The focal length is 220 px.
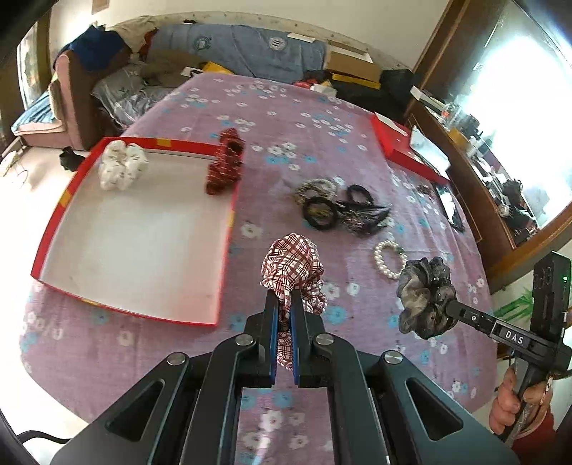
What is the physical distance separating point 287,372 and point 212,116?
19.06 inches

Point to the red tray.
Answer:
(49,246)

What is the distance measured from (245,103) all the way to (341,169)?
298 mm

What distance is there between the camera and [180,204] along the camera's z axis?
0.270 metres

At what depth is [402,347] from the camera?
0.252 m

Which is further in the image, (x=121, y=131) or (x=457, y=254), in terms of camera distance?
(x=121, y=131)

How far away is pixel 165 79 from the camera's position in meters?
1.090

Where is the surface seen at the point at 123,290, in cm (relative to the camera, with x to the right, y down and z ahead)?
(-18.0, 5.8, 19.2)

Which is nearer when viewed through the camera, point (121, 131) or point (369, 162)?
point (369, 162)

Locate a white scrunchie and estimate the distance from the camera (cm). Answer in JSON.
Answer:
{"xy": [121, 169], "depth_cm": 23.1}

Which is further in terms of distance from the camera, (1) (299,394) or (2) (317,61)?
(2) (317,61)

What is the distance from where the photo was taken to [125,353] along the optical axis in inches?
6.41

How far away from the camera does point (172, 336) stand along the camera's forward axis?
193 mm

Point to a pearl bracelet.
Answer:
[387, 259]

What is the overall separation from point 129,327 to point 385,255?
1.205ft

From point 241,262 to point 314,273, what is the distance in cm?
14.7

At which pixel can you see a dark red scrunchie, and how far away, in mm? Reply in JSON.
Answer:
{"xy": [226, 163], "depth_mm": 258}

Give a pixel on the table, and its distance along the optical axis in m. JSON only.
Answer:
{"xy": [286, 118], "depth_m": 0.470}

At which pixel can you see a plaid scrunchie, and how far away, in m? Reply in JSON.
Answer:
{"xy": [293, 273], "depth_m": 0.126}

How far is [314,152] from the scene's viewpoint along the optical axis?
0.419 meters

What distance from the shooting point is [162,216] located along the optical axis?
253 millimetres

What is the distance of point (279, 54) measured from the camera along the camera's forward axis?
1154 millimetres

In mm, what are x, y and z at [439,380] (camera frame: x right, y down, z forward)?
(249, 227, 230)
